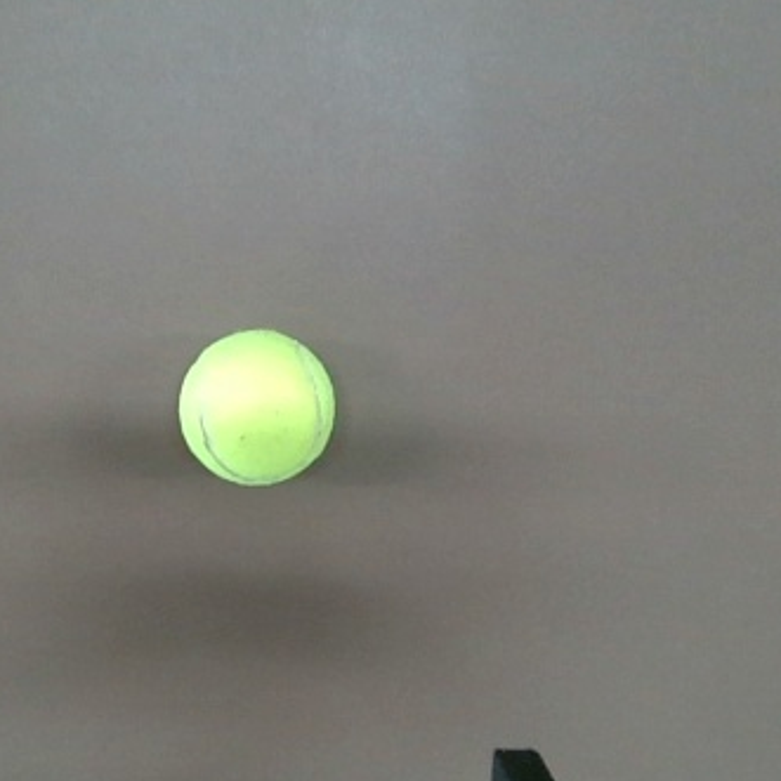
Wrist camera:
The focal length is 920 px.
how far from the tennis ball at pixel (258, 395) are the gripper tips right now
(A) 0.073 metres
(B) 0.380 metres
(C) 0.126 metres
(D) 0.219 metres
D

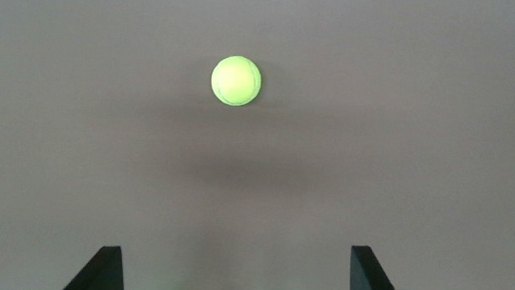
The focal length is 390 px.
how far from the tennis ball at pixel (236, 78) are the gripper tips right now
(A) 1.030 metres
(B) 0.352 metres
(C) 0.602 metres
B

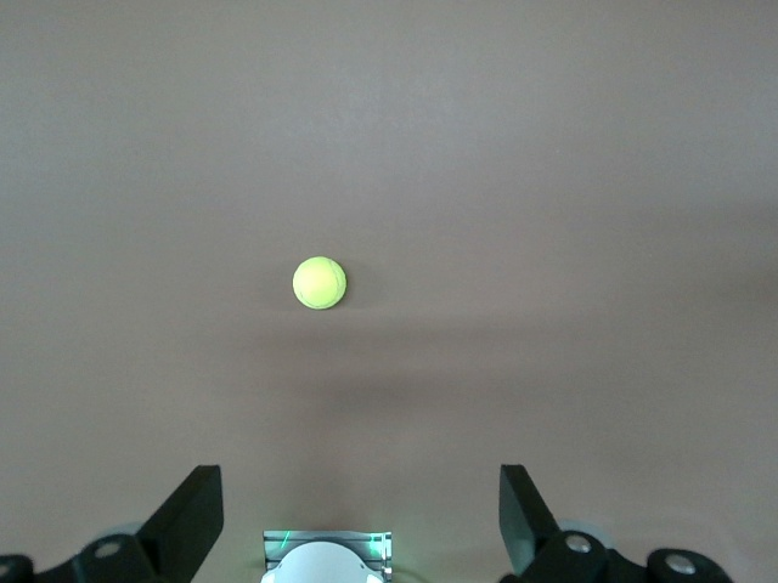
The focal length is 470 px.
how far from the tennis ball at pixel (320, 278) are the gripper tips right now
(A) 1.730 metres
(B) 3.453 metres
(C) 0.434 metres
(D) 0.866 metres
C

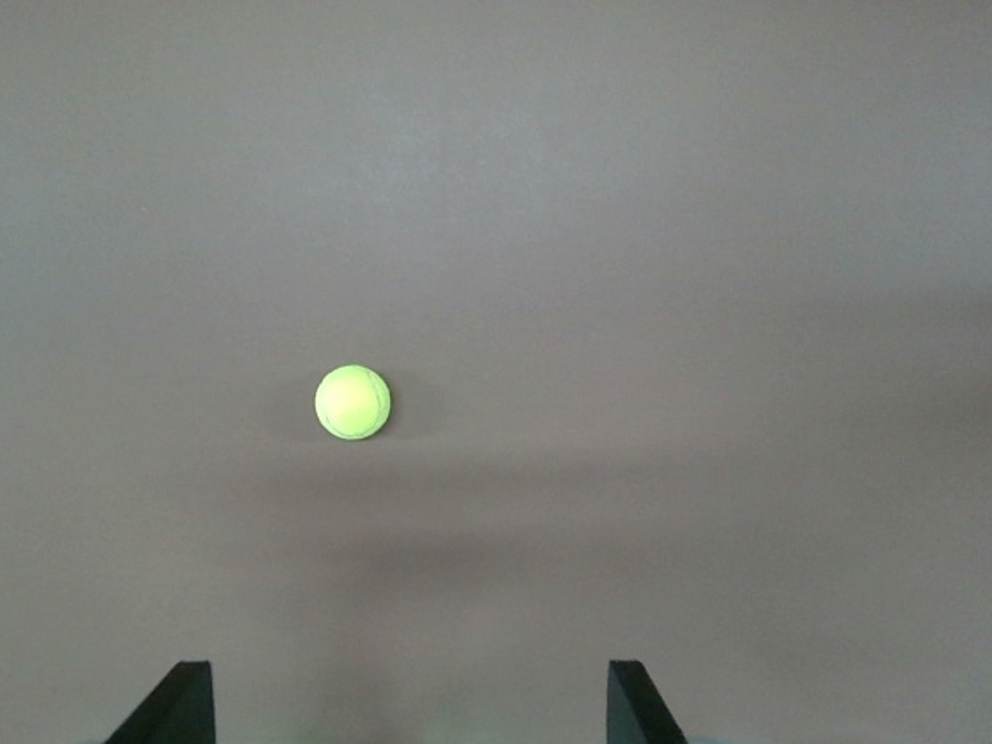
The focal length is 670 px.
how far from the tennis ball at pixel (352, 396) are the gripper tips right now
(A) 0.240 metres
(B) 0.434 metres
B

